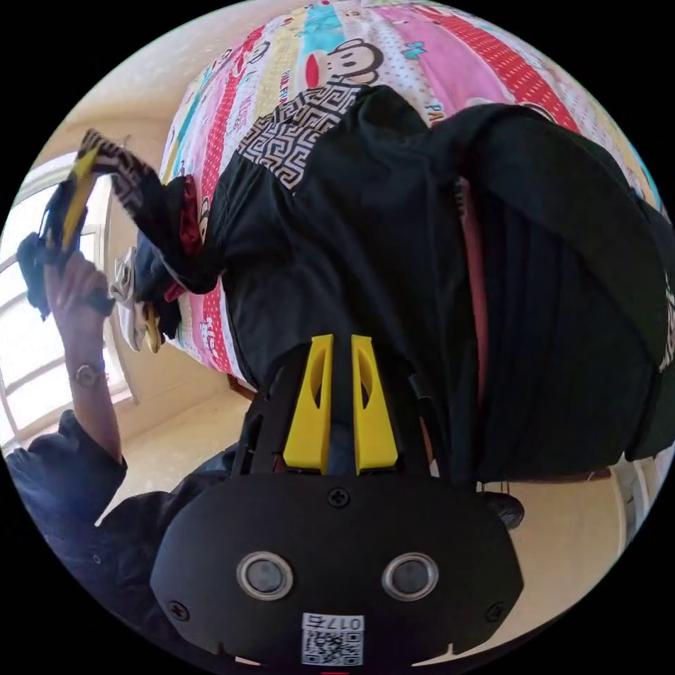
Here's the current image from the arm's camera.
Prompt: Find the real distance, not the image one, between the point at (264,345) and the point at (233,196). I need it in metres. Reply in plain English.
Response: Around 0.264 m.

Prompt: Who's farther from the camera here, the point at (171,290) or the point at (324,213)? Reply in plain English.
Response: The point at (171,290) is further away.

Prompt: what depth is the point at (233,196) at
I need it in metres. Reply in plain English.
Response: I'd estimate 0.264 m.

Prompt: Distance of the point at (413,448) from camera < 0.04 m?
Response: no

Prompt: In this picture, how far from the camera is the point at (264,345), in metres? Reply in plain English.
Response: 0.287 m, roughly.

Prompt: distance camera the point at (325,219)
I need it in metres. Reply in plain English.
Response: The depth is 0.197 m.

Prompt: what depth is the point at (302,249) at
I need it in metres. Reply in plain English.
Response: 0.225 m or so.

